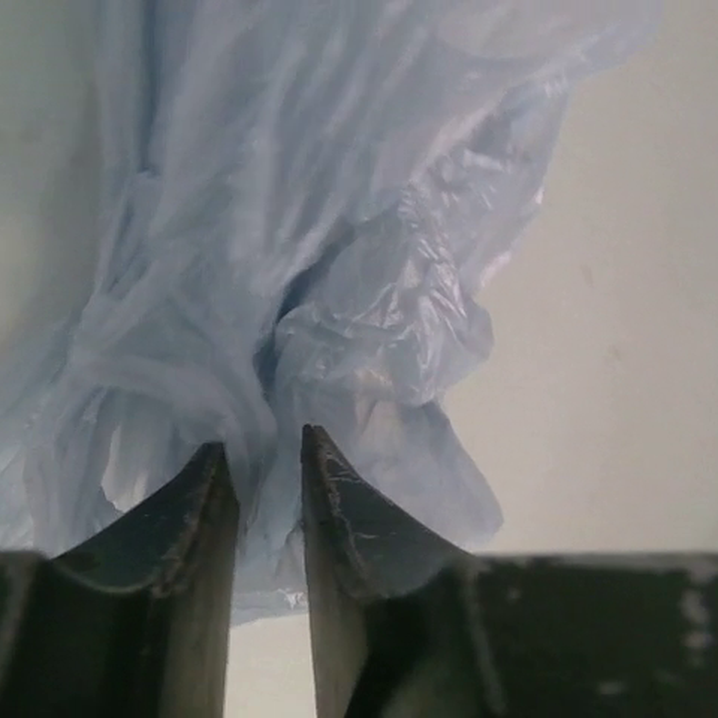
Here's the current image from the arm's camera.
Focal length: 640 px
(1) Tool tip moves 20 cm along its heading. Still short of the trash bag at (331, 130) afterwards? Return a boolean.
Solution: False
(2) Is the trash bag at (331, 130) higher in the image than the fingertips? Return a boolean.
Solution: True.
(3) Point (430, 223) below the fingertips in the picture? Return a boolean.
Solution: False.
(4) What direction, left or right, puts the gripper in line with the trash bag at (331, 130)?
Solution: For the trash bag at (331, 130), it's right.
